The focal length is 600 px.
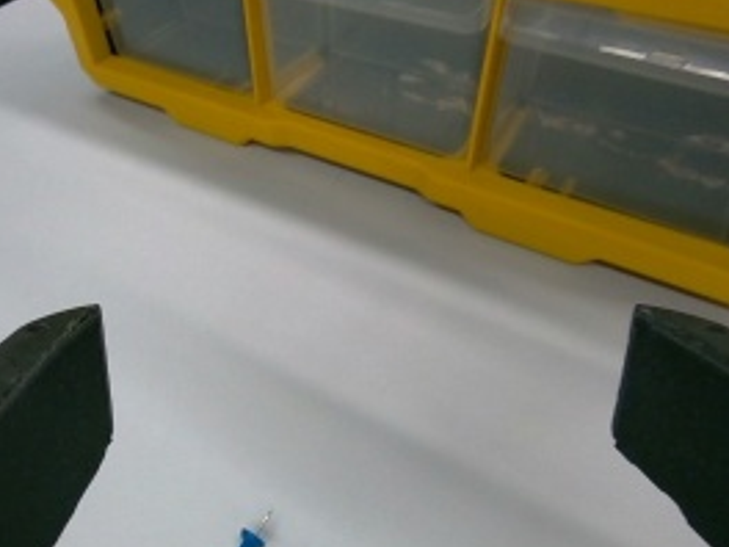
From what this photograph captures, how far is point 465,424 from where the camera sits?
0.731ft

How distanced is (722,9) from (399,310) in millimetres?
149

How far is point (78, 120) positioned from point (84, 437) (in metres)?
0.334

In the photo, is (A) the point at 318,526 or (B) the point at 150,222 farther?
(B) the point at 150,222

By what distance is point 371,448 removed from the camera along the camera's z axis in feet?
0.704

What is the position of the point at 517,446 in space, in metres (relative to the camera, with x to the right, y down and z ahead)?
(0.054, 0.062, 0.217)

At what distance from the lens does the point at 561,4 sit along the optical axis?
0.220 meters

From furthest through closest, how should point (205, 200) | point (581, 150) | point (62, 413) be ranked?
point (205, 200), point (581, 150), point (62, 413)

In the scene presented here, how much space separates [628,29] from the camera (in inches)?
8.39

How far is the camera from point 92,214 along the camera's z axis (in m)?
0.301

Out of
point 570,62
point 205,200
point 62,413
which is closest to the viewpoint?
point 62,413

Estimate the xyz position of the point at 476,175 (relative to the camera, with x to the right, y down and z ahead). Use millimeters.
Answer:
(51, -45, 286)

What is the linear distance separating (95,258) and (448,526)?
19.9 centimetres

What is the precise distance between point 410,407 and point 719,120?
14.9 centimetres

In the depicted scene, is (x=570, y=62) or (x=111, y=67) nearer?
(x=570, y=62)

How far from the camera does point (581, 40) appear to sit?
219mm

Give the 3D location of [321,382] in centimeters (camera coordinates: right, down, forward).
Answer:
(-1.7, 4.3, 23.4)

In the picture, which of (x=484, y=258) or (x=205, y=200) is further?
(x=205, y=200)

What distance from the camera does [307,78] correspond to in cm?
30.8

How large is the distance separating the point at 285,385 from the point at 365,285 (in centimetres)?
6.2

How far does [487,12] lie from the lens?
0.232 metres

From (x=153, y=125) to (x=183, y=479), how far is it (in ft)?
0.766

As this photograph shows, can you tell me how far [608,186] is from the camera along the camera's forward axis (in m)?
0.262
